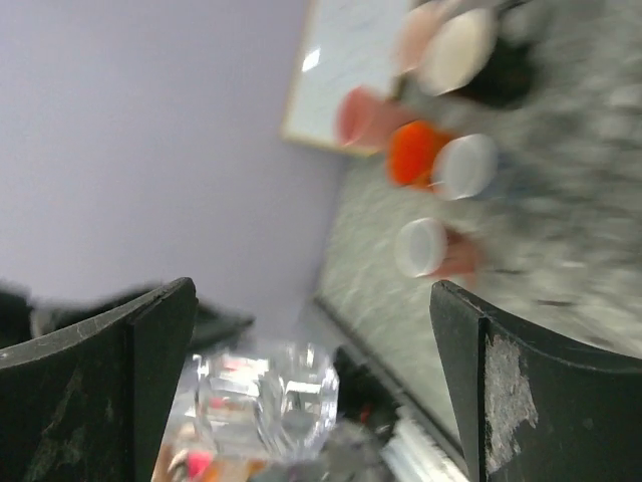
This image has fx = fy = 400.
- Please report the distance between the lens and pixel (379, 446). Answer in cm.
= 62.0
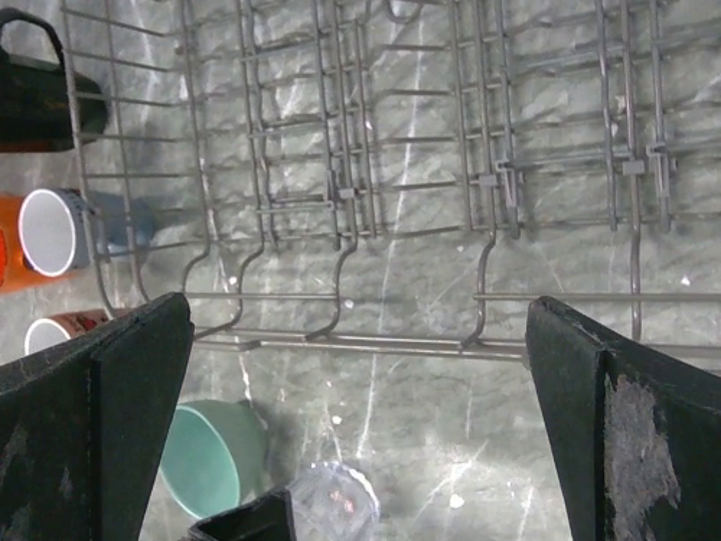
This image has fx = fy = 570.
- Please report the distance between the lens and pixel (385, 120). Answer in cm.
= 38.7
